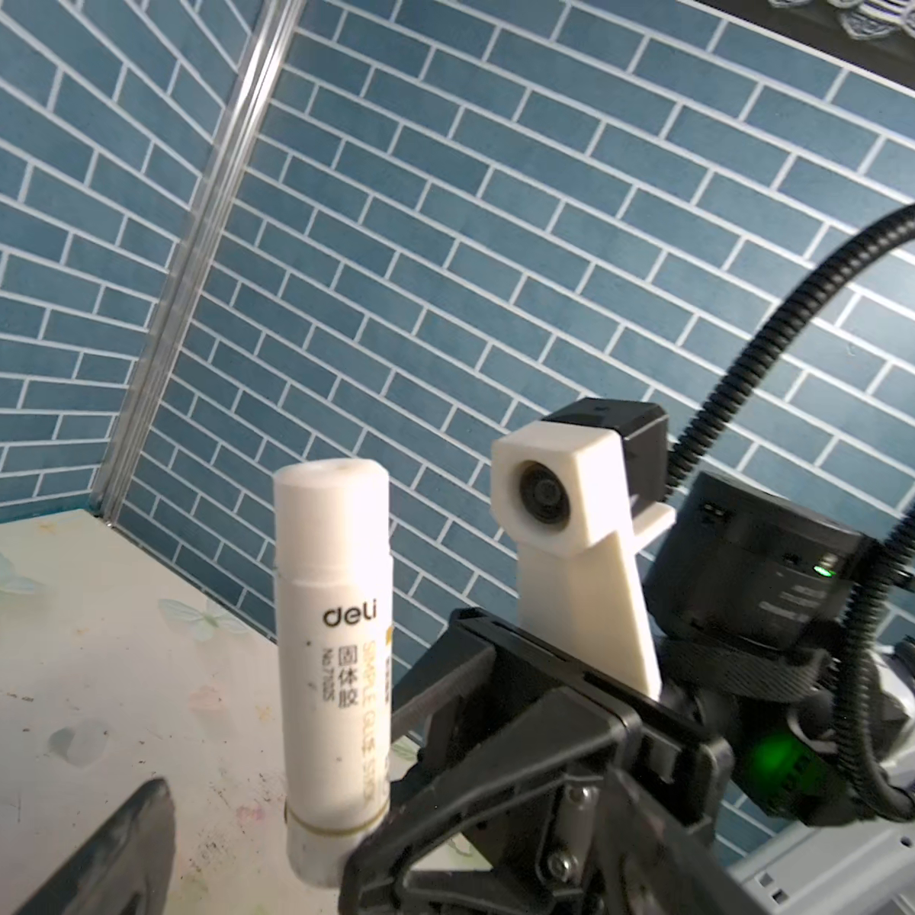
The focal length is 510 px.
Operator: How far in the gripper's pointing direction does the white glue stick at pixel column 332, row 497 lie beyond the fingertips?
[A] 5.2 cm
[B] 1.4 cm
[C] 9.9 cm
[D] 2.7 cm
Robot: D
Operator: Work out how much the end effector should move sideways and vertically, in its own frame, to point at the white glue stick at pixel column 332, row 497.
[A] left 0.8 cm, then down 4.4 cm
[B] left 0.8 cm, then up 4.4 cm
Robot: B
